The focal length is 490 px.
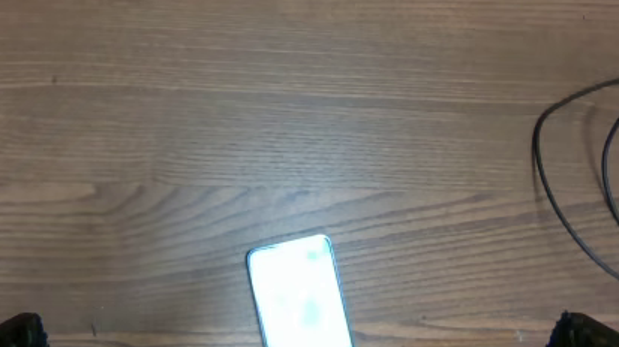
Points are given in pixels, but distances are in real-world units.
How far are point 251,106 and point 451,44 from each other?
22.7 cm

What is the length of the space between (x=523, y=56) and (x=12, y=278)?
0.542 meters

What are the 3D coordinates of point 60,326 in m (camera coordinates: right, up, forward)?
(-0.201, -0.124, 0.382)

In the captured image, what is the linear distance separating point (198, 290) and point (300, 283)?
88 mm

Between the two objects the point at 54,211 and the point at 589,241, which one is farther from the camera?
the point at 589,241

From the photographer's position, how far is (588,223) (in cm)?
51.7

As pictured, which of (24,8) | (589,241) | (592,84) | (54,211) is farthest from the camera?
(592,84)

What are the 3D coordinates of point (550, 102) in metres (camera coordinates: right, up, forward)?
(0.259, 0.077, 0.535)

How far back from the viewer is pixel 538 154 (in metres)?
0.517

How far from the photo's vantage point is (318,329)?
0.422 meters

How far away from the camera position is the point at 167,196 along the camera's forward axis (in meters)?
0.421

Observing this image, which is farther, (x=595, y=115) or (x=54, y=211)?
(x=595, y=115)

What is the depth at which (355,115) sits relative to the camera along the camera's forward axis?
0.478 meters

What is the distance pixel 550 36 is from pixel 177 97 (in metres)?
0.413

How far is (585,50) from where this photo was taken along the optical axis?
0.559 m

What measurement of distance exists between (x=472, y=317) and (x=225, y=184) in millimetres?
264

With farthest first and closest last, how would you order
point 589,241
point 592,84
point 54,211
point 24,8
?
point 592,84, point 589,241, point 24,8, point 54,211

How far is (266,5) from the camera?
47.8 cm

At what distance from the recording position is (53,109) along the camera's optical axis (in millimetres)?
412

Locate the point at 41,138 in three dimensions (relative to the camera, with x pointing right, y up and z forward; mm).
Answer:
(-231, 30, 405)

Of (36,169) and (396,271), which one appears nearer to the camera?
(36,169)

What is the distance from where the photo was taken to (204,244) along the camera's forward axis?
0.421 meters

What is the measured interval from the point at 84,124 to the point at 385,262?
0.298m
